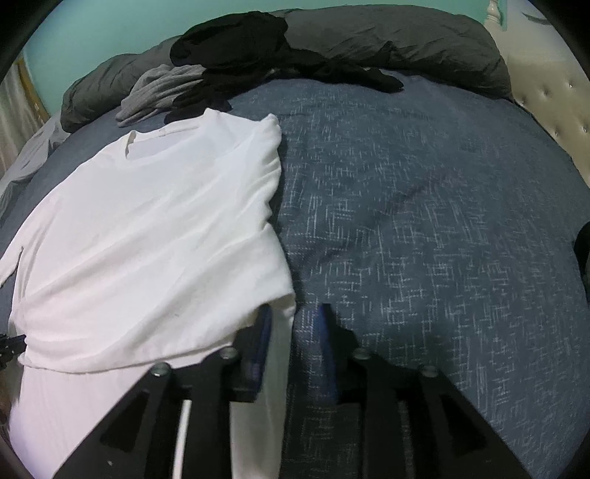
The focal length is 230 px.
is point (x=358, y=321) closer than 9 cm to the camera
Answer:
nope
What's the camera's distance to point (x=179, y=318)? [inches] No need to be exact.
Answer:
5 in
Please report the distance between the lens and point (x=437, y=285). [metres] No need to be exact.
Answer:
0.14 m
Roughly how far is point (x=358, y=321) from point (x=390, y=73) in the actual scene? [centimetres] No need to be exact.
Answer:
64 cm
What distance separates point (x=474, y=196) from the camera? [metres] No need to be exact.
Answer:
0.18 m
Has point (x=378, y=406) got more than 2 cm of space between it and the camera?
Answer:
yep
